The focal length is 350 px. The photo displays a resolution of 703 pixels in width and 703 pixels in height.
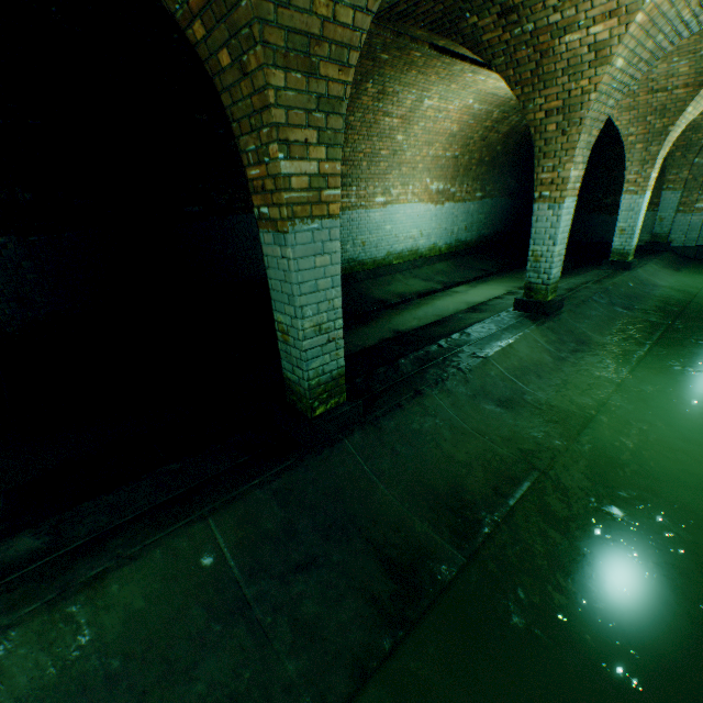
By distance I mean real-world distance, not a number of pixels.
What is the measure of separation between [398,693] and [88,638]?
170 centimetres

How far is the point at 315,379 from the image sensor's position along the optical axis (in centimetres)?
304

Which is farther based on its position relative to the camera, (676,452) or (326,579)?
(676,452)

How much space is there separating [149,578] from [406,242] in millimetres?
10197

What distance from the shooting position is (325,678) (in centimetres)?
187

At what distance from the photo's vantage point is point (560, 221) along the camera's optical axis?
557 cm

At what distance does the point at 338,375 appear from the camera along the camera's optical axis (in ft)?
10.5

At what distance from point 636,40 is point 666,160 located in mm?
9682

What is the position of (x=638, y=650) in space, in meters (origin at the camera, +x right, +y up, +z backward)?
(1.65, -1.72, -2.02)

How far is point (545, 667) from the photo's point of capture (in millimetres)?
1974

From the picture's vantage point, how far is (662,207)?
11.5 m

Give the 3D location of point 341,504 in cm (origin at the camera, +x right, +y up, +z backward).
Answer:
(-8, -121, -277)

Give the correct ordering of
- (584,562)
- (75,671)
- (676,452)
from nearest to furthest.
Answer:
1. (75,671)
2. (584,562)
3. (676,452)

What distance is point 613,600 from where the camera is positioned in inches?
89.6

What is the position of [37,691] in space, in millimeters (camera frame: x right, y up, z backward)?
(-1546, -1676, -1732)

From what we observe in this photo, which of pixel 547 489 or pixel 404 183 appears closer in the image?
pixel 547 489

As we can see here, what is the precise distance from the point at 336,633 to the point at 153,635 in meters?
1.03

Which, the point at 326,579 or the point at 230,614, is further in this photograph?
the point at 326,579

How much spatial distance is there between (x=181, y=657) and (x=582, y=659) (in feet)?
7.37

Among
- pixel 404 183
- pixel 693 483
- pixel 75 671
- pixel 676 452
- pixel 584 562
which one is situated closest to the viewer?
pixel 75 671

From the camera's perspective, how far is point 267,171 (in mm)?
2426

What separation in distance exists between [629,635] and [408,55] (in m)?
7.86

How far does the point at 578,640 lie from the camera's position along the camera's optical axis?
6.82 ft
